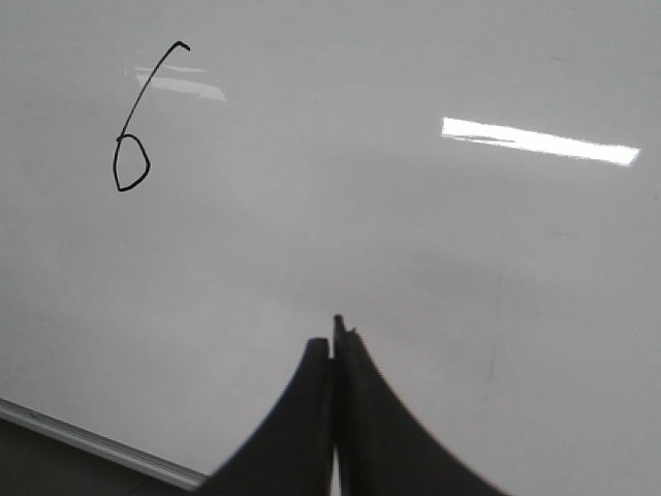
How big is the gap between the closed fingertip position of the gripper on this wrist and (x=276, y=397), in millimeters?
278

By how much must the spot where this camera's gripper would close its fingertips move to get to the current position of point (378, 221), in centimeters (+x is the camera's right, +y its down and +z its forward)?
(3.1, -4.1, 22.0)

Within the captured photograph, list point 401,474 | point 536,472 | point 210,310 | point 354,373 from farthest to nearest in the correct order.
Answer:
point 210,310 > point 536,472 > point 354,373 > point 401,474

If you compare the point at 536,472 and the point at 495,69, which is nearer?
the point at 495,69

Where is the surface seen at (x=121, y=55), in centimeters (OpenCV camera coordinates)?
(-15.1, -13.2, 37.6)

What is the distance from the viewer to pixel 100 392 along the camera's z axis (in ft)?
1.40

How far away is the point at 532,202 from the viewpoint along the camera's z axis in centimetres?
30.8

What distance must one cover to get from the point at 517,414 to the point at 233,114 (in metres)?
0.28

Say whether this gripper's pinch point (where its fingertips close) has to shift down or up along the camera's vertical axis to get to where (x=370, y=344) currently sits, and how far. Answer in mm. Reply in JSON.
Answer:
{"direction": "down", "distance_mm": 43}

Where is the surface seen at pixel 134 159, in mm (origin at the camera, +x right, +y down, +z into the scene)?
(-145, -57, 385)

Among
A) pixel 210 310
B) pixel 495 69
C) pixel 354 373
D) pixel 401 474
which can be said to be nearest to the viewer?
pixel 401 474

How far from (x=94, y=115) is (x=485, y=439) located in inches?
14.32

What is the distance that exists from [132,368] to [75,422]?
0.08m

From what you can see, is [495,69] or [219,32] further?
[219,32]

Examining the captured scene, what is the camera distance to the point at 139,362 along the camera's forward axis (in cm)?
40.9

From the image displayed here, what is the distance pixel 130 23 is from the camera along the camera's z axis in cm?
37.0

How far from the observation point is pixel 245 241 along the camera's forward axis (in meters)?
0.37

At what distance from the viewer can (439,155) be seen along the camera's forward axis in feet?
1.05

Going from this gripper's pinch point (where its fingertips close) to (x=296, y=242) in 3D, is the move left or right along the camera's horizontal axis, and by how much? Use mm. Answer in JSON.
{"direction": "left", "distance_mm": 24}

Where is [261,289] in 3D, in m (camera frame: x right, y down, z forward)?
(-0.047, 0.039, 0.368)

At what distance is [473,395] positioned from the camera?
33.4 centimetres

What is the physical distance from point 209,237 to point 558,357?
0.813 feet

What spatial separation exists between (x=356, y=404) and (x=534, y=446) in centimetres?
29.5

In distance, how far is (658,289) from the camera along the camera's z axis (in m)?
0.30

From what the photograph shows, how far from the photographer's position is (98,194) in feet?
1.31

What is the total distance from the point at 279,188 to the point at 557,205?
0.18 metres

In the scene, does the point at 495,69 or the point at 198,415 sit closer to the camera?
the point at 495,69
